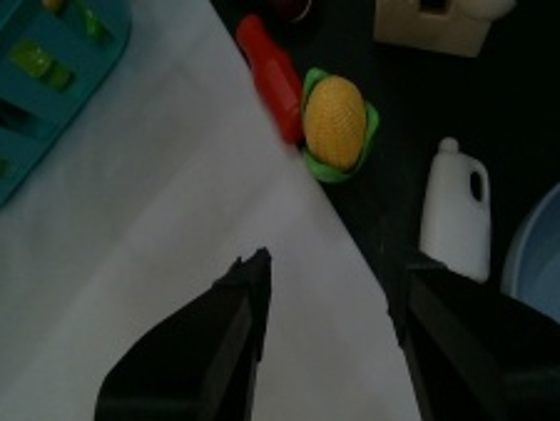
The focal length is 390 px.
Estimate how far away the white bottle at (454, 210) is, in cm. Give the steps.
Real size ≈ 3.6 cm
Edge pixels: (424, 210), (489, 210)
Apparent size = 489 − 424 = 65 px
Depth = focal length × real size ÷ apparent size = 390 × 3.6 ÷ 65 = 21.6 cm
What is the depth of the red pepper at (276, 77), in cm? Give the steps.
Real size ≈ 2.6 cm
Edge pixels: (256, 88), (294, 69)
Apparent size = √((294 − 256)² + (88 − 69)²) = 42 px
Depth = focal length × real size ÷ apparent size = 390 × 2.6 ÷ 42 = 24.1 cm
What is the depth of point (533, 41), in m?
0.240
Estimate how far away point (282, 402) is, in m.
0.234
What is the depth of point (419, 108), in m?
0.244
